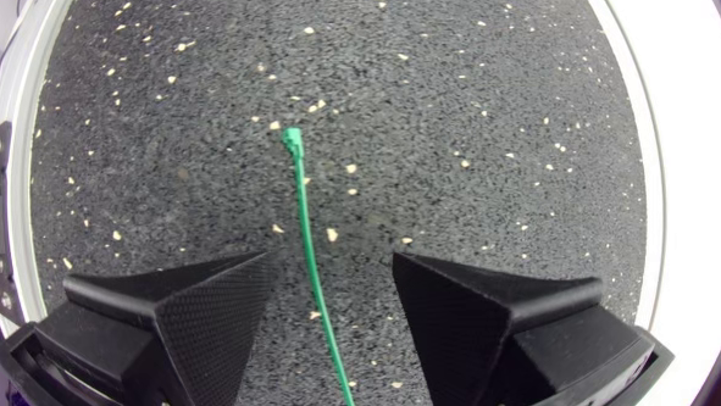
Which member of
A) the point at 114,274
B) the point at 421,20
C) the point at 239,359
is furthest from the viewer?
the point at 421,20

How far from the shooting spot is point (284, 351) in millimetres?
126

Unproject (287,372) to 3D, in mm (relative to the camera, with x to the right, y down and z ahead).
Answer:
(-37, 92, 126)

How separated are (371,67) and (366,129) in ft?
0.12

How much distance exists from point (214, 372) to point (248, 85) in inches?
5.04

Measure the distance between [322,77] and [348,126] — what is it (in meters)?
0.03

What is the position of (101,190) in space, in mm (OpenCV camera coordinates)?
(-149, -4, 108)

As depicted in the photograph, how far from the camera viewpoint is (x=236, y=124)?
12.3 cm

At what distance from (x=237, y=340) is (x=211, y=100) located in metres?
0.11

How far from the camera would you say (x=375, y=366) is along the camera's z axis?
133 mm

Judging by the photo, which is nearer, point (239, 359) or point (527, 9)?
point (239, 359)

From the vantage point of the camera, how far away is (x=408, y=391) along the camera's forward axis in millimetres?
137

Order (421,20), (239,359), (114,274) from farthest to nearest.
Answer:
(421,20)
(114,274)
(239,359)

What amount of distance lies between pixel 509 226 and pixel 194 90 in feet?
0.63

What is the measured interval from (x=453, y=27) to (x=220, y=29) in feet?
0.47

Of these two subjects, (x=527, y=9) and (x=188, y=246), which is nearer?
(x=188, y=246)

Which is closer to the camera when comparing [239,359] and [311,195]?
[239,359]

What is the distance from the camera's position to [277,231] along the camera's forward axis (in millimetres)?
126

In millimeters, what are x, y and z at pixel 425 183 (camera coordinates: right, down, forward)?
(33, -10, 139)

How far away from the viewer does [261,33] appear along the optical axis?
0.13 meters

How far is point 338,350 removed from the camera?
5.13 inches

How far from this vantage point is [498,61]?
0.493 ft

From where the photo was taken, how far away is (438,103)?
141mm
